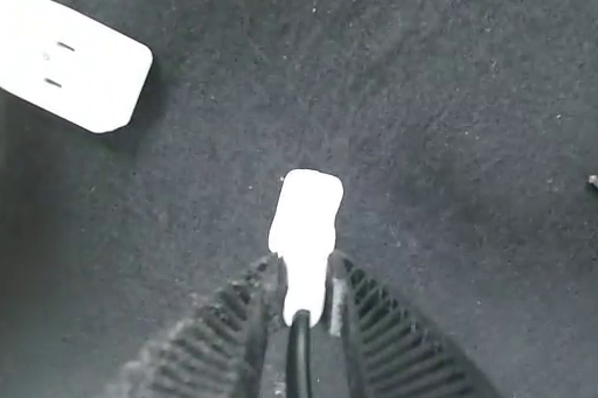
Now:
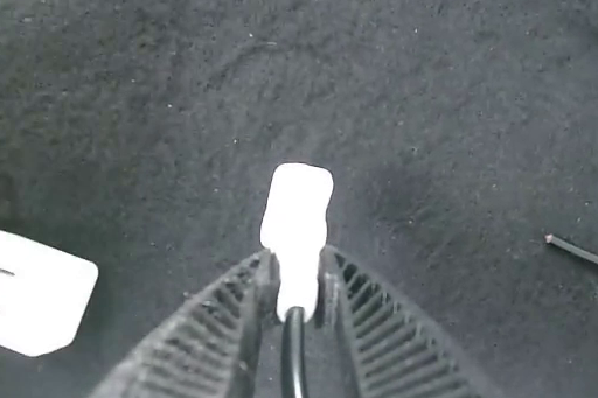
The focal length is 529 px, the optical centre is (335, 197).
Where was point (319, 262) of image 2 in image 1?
moved
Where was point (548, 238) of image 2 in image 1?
[591, 179]
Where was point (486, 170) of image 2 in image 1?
[557, 99]
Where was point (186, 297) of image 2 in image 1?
[234, 156]
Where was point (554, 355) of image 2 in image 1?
[557, 280]
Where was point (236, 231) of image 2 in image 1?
[294, 105]
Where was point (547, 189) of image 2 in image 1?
out of view
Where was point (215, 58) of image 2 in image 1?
out of view
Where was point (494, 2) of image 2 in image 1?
out of view
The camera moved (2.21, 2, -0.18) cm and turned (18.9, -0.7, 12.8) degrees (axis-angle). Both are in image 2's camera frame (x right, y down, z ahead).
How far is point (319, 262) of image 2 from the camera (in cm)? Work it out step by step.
Match in image 1: it moved, so can't triangulate
Depth: about 13.1 cm
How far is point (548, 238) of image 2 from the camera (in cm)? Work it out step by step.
Match in image 1: (591, 179)
Lens distortion: small
With the camera's turn undone = (591, 179) rotated by (-18.9, 0.7, -12.8) degrees = (615, 296)
Shift in x = 615 - 548 = 67 px
Pixels from centre = 615 - 335 = 280 px
Depth = (focal length * move right - pixels from centre * move ahead) / shift = (529 * 2.21 - 280 * (-0.18)) / 67 = (1169.09 - (-50.4)) / 67 = 1219.49 / 67 = 18.2 cm
